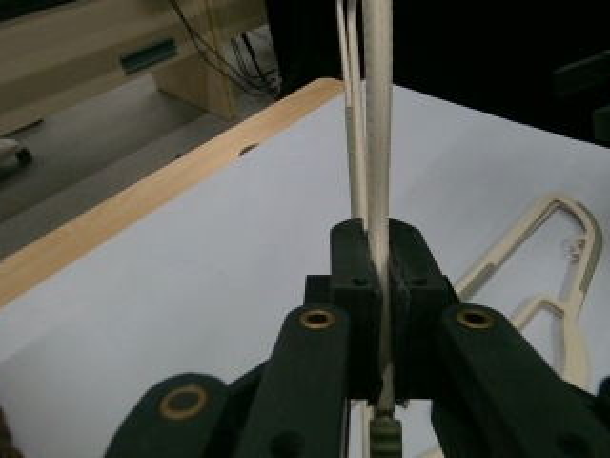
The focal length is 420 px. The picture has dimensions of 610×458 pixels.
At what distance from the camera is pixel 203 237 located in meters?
0.453

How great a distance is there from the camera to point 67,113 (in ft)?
6.606

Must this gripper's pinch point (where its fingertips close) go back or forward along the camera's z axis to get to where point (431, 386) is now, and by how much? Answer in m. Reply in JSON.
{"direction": "back", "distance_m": 0.031}

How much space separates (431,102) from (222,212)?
1.183 feet

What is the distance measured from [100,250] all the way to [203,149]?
0.220 metres

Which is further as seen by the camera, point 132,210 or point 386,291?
point 132,210

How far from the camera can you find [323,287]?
3.61 inches

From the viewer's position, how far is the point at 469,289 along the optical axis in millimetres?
368

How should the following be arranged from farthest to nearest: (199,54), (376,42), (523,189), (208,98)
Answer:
1. (208,98)
2. (199,54)
3. (523,189)
4. (376,42)

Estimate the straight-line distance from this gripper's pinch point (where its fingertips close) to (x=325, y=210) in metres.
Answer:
0.353

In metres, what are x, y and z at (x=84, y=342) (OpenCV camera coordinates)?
(-0.193, 0.100, 0.373)

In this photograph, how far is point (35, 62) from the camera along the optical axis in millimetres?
1252

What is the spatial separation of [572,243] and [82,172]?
1700 millimetres

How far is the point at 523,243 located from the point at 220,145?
0.422 meters

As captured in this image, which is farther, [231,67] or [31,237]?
[231,67]

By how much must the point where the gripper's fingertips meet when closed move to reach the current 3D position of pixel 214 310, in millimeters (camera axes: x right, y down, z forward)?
(-98, 67, 271)

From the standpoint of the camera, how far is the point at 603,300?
346mm

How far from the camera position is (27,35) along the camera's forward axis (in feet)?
3.974

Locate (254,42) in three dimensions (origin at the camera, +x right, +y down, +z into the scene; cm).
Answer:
(-24.7, -92.0, 205.6)

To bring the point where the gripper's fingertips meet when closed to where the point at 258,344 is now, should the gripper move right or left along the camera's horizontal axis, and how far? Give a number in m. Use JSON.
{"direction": "left", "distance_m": 0.055}

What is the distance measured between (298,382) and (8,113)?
1.534m

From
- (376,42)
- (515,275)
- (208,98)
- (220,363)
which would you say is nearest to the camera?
(376,42)

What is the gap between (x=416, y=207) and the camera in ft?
1.495

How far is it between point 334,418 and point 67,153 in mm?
1994

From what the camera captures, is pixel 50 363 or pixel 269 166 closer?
pixel 50 363

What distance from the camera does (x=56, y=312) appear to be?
0.400 meters

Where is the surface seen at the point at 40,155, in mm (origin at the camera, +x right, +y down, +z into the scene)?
(-1089, -305, 1766)
